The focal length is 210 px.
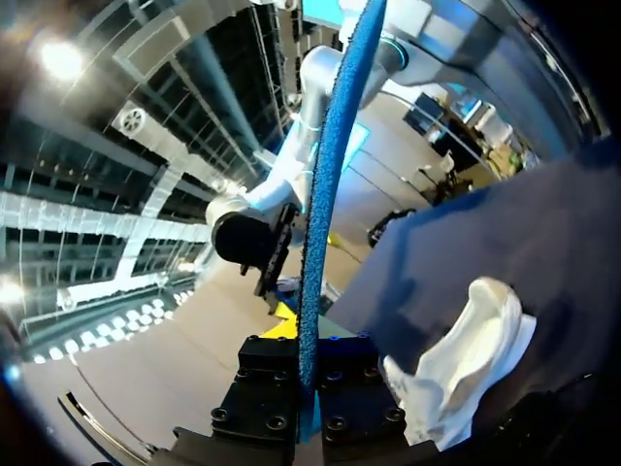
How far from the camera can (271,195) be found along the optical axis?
17.23 inches

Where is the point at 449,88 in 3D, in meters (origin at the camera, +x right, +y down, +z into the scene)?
(1.648, -1.746, 1.483)

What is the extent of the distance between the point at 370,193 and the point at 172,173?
13.855 ft

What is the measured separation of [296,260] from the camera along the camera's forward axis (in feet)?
7.878

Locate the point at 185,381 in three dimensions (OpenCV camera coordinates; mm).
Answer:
(-1187, 1378, 1349)

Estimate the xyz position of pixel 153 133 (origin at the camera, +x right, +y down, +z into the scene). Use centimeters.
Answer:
(-294.1, -198.0, 267.9)

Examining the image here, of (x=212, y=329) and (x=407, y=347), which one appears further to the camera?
(x=212, y=329)

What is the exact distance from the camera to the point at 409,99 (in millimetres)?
2171

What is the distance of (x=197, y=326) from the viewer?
6.742ft

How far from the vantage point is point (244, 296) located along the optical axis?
8.221 ft

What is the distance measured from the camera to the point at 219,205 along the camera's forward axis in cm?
40.8

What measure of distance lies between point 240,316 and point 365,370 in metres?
2.721

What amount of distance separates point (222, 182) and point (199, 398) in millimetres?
5763

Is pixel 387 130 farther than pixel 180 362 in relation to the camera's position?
Yes

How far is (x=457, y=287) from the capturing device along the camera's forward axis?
1.072 feet

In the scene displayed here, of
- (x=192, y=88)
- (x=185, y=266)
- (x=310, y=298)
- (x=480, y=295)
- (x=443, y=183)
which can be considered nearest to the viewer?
(x=310, y=298)

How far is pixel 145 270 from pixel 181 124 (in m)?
4.281

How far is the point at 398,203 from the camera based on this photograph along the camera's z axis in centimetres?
215.8

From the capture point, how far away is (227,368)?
6.273 ft

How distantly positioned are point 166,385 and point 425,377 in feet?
6.722

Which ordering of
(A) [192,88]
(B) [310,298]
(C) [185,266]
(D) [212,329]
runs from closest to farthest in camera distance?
(B) [310,298] → (D) [212,329] → (A) [192,88] → (C) [185,266]

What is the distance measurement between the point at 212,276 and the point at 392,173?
2.637m

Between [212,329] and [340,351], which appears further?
[212,329]
